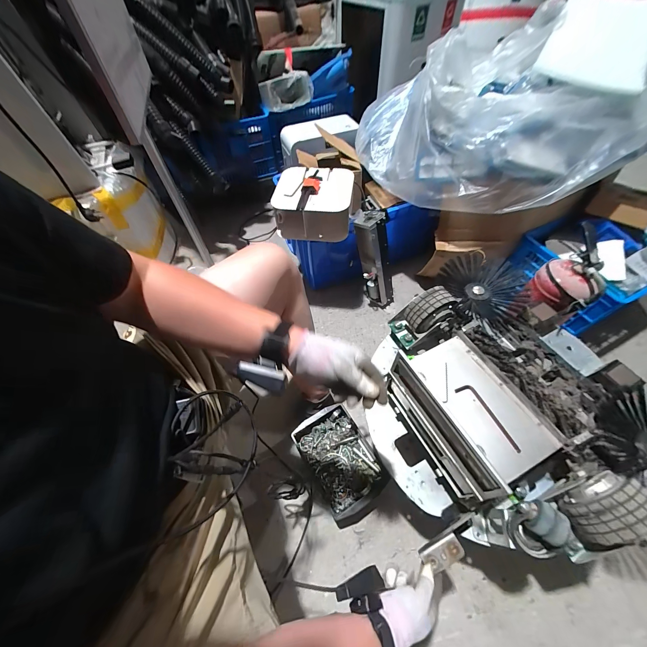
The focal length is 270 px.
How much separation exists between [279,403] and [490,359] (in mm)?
704

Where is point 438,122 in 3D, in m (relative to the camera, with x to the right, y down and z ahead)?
(0.348, -0.606, 0.824)

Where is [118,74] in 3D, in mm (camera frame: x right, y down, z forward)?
(-484, -588, 646)

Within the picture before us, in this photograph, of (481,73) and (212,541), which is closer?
(212,541)

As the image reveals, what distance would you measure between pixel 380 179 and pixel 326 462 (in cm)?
101.2

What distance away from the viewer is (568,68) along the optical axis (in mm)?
946

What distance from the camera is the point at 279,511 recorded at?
73.2cm

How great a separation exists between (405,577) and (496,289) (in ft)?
2.199

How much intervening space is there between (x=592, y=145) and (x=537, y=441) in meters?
0.813

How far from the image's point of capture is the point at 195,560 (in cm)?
33.2

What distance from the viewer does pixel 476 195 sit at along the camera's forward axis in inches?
31.87

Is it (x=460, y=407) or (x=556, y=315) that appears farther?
(x=556, y=315)

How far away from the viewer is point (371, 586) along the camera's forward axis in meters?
0.399

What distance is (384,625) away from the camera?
0.382m

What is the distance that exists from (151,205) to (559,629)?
173.9cm

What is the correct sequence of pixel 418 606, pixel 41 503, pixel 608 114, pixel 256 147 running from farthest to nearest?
pixel 256 147 > pixel 608 114 > pixel 418 606 > pixel 41 503

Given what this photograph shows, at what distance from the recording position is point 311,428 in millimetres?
809

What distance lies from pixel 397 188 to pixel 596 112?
536 millimetres

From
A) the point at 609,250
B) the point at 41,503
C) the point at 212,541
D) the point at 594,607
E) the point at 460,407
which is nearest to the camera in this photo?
the point at 41,503

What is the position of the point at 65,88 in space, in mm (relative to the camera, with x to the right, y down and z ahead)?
(-794, -724, 840)

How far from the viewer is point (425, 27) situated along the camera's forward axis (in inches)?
51.74

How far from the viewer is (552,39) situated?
85.5 centimetres

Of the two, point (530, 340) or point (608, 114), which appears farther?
point (608, 114)
